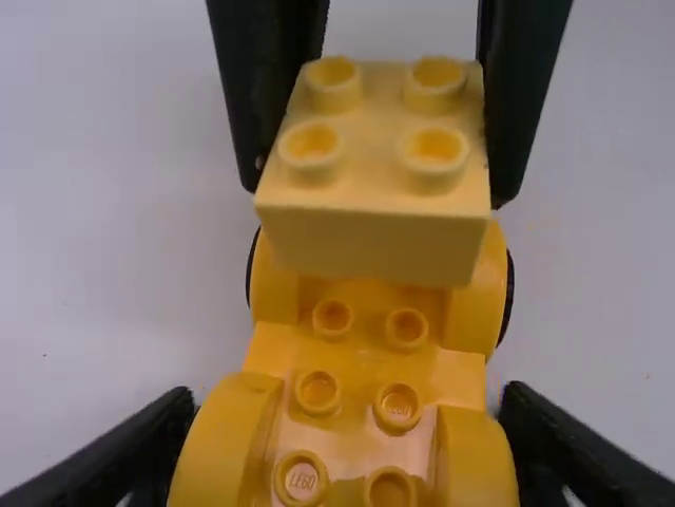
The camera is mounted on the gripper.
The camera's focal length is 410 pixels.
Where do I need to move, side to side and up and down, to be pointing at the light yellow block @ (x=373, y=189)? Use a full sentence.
In the plane at right angles to the fingers, the tool must move to align with the light yellow block @ (x=373, y=189) by 0.003 meters to the right and 0.056 meters up.

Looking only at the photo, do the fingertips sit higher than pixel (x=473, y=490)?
Yes.

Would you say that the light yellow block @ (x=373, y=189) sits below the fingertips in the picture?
No.

